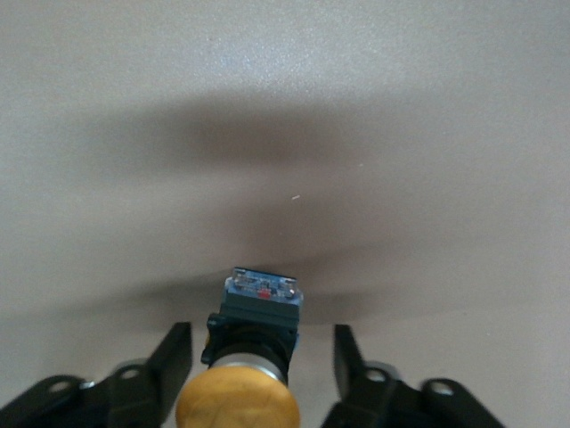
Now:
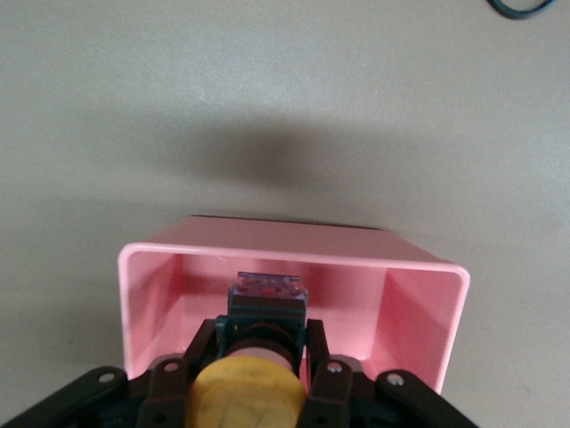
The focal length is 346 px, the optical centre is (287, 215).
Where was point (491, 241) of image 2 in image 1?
out of view
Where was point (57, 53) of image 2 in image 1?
out of view
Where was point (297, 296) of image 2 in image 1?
moved
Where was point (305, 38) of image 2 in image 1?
out of view
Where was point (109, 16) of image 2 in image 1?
out of view
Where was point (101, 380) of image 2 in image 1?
on the gripper
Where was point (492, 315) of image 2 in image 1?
out of view
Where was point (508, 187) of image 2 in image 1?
out of view
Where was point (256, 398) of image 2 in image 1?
moved
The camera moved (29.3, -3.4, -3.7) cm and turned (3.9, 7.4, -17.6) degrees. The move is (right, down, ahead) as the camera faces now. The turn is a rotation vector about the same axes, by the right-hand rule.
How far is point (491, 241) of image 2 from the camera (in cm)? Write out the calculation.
Same point in image 1: out of view, so can't triangulate
Depth by eye ≈ 22.3 cm
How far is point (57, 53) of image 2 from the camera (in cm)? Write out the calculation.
Same point in image 1: out of view, so can't triangulate
Depth by eye ≈ 18.0 cm
